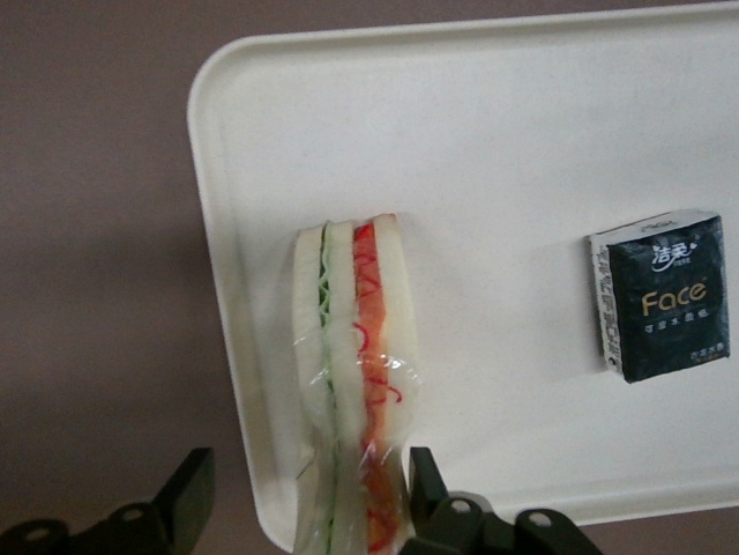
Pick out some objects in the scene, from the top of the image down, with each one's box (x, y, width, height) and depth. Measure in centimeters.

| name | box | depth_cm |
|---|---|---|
| white tray | [188, 2, 551, 547] | 21.5 |
| black tissue pack | [590, 209, 140, 174] | 20.3 |
| wrapped sandwich | [293, 215, 125, 340] | 16.3 |

